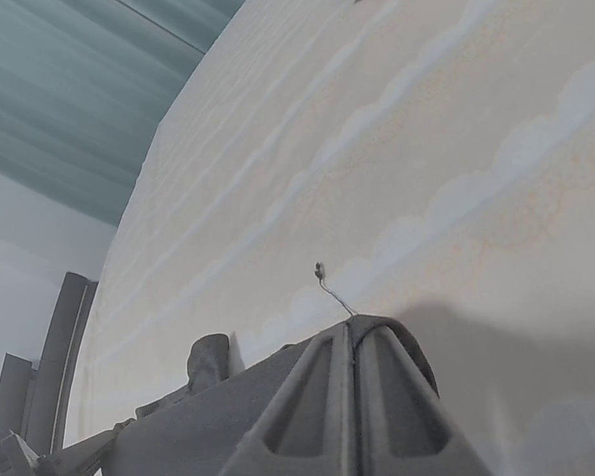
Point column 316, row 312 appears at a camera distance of 0.15 meters.
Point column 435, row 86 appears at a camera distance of 0.13 meters.
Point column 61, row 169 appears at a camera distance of 1.96 meters.
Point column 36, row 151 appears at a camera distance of 1.82 meters.
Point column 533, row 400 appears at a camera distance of 0.07 meters.
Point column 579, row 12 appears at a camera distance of 0.08 meters.
